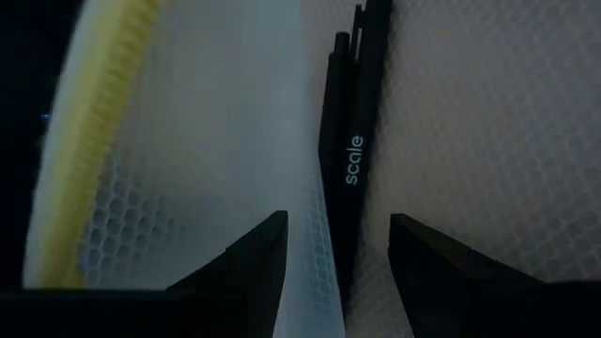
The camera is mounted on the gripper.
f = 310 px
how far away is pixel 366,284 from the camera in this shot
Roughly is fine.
12 cm
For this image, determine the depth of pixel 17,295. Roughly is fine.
3 cm
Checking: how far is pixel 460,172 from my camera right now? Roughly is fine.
10 cm
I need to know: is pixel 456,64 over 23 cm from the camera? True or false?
false
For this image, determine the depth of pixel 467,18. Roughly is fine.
11 cm
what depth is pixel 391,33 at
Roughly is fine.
12 cm
